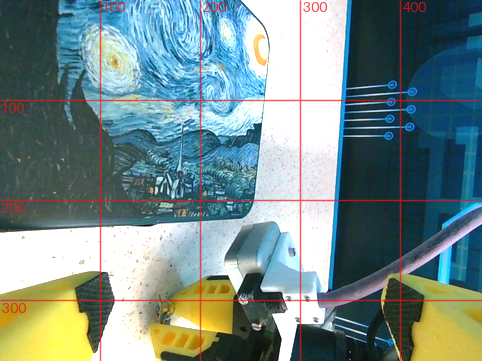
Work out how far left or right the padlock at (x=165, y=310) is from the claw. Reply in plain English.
Looks like 6.4 centimeters left.
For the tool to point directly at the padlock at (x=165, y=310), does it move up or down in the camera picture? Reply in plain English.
Nudge it down.
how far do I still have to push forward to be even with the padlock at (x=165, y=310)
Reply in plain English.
9.3 centimeters in the pointing direction.
